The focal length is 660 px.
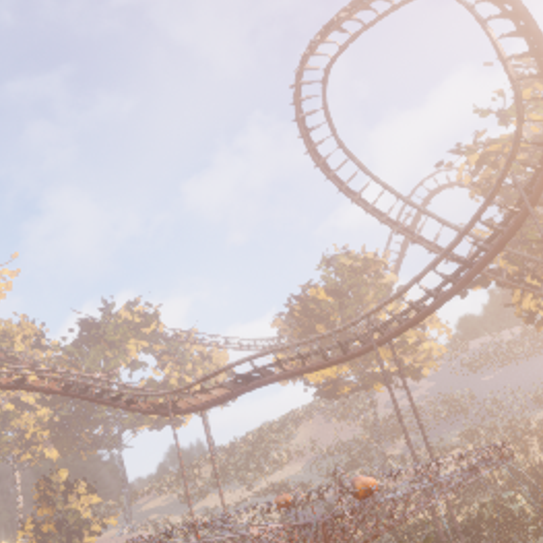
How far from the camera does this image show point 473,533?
2928 centimetres

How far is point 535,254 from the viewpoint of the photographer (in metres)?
35.8

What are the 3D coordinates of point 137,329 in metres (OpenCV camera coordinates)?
(-13.34, 5.39, 63.51)

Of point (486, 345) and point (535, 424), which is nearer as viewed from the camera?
point (535, 424)

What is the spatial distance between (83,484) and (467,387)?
129ft

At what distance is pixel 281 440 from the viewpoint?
7376cm

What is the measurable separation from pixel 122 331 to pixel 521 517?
136ft

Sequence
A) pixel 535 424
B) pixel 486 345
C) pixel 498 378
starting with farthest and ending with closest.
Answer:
pixel 486 345 > pixel 498 378 > pixel 535 424

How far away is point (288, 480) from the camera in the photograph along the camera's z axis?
5924 cm

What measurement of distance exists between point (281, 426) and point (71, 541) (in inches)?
1510

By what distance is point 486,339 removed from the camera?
277 feet

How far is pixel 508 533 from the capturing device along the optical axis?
2735 cm

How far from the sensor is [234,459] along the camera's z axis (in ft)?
237

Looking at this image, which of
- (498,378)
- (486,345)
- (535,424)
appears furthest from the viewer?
(486,345)

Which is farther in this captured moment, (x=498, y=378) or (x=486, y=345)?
(x=486, y=345)

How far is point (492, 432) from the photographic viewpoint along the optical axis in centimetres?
5059

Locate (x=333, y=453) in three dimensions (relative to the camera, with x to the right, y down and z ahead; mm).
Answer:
(4927, 15780, 61758)

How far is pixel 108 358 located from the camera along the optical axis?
6451 centimetres

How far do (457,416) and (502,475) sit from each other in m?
20.4

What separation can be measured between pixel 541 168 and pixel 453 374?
5452 cm

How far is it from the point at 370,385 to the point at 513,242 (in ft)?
54.1

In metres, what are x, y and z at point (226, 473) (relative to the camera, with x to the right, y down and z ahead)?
(-5.15, 20.09, 69.00)
